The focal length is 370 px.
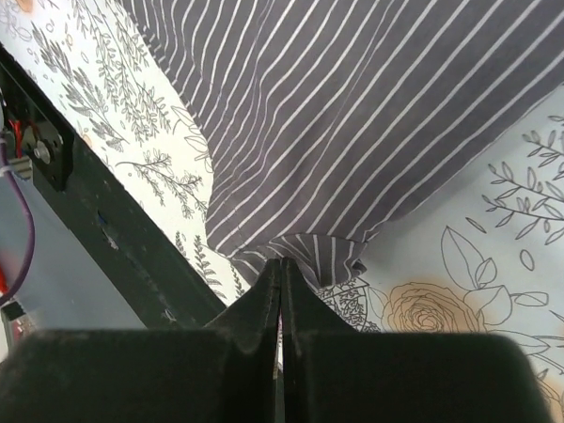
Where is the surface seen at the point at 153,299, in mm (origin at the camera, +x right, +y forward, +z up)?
(-104, 297, -71)

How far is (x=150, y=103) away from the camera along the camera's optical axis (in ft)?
0.681

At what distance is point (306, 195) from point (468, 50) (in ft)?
0.238

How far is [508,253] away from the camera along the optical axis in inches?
4.77

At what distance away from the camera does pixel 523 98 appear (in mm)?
100

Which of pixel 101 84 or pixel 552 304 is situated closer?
pixel 552 304

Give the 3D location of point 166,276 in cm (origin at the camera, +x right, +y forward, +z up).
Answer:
(-8.5, 27.1, -4.8)

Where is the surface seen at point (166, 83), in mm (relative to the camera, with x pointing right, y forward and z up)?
(-60, 193, 67)

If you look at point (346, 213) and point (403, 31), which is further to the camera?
point (346, 213)

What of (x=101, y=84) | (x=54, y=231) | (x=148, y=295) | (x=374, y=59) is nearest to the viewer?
(x=374, y=59)

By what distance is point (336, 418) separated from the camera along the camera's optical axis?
0.095ft

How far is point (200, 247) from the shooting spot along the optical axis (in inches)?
9.02

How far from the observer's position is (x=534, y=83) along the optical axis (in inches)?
3.81

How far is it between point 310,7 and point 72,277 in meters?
0.394

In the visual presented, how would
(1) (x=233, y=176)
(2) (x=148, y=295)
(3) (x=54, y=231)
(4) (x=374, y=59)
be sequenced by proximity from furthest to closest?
(3) (x=54, y=231)
(2) (x=148, y=295)
(1) (x=233, y=176)
(4) (x=374, y=59)

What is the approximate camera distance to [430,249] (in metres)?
0.136

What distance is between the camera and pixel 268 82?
147 millimetres

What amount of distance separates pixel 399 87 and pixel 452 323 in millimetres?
93

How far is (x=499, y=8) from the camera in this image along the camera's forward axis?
0.093m

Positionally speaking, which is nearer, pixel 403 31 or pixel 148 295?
pixel 403 31

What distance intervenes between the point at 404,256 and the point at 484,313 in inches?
1.37

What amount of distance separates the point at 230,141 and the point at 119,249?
0.583 feet

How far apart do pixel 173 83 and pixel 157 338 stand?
18.0cm
